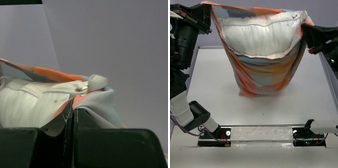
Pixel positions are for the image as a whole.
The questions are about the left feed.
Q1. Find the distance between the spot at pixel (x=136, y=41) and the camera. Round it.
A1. Close to 61 centimetres.

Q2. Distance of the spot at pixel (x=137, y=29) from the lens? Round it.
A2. Close to 58 centimetres.

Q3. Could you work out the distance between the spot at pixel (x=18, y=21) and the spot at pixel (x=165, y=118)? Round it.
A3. That's roughly 92 centimetres.

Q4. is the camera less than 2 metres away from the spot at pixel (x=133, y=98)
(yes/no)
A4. yes

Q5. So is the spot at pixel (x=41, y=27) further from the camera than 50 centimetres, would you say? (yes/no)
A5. yes

